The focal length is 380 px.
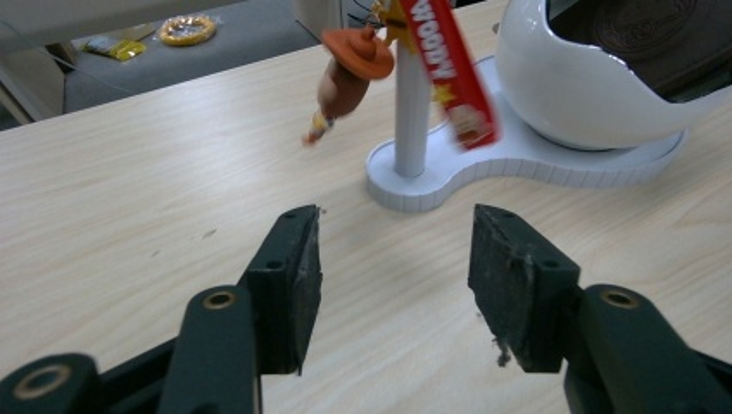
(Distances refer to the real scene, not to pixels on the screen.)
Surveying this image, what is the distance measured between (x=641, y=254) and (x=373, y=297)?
0.155 metres

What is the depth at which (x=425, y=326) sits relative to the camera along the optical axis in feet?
0.612

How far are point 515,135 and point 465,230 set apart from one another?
0.277 feet

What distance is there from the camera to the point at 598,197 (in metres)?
0.242

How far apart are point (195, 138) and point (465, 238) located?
21.6cm

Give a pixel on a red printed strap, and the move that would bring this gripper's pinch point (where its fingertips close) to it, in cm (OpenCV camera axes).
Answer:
(449, 73), offset (2.7, -6.6, 5.0)

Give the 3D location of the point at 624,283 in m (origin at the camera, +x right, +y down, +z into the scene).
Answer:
(0.139, 0.041, 0.200)

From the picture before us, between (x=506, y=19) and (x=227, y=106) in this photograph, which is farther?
(x=227, y=106)

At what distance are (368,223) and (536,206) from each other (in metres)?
0.107

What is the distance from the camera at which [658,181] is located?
0.251 meters

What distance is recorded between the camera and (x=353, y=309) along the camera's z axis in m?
0.194

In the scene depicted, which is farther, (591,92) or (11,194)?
(11,194)

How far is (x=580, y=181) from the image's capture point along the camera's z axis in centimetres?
24.4

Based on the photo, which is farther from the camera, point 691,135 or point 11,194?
point 691,135

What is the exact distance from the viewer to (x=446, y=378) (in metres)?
0.170

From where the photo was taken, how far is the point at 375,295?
0.199 meters

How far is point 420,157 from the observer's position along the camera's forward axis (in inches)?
9.06

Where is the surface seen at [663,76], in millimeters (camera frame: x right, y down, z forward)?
(171, -75, 213)
